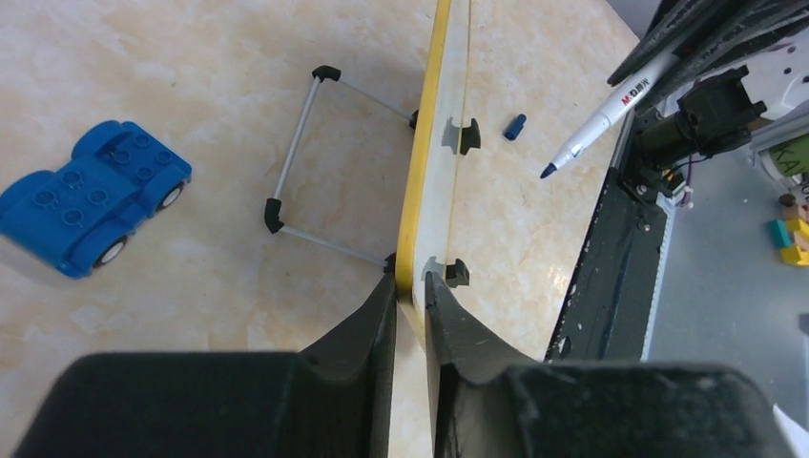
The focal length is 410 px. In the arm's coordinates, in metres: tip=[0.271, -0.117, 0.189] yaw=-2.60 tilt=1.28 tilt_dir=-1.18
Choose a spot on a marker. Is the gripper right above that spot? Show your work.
Marker: at (631, 93)
Spot straight below the gripper: (411, 282)
Gap right in the picture ≈ 0.076 m
Gap up in the picture ≈ 0.077 m
Picture right, in the arm's axes = (cos(yaw), sin(yaw)) = (cos(-2.60), sin(-2.60)) = (-0.857, -0.516)
Picture up, in the arm's axes = (-sin(yaw), cos(yaw)) = (0.516, -0.857)
Move = gap right × picture right + gap up × picture up = 0.076 × (-0.857, -0.516) + 0.077 × (0.516, -0.857) = (-0.025, -0.105) m
Target = tip + move = (0.271, -0.117) + (-0.025, -0.105) = (0.246, -0.222) m
Distance to move = √((-0.025)² + (-0.105)²) = 0.108 m
Lined up (within 0.02 m)? 0.108 ≥ 0.02, so no
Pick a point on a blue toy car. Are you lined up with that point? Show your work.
Blue toy car: at (74, 209)
Spot straight below the gripper: (411, 282)
Gap right in the picture ≈ -0.139 m
Gap up in the picture ≈ 0.053 m
Picture right, in the arm's axes = (cos(yaw), sin(yaw)) = (cos(-2.60), sin(-2.60)) = (-0.857, -0.516)
Picture up, in the arm's axes = (-sin(yaw), cos(yaw)) = (0.516, -0.857)
Move = gap right × picture right + gap up × picture up = -0.139 × (-0.857, -0.516) + 0.053 × (0.516, -0.857) = (0.146, 0.026) m
Target = tip + move = (0.271, -0.117) + (0.146, 0.026) = (0.417, -0.091) m
Distance to move = √(0.146² + 0.026²) = 0.148 m
Lined up (within 0.02 m)? 0.148 ≥ 0.02, so no
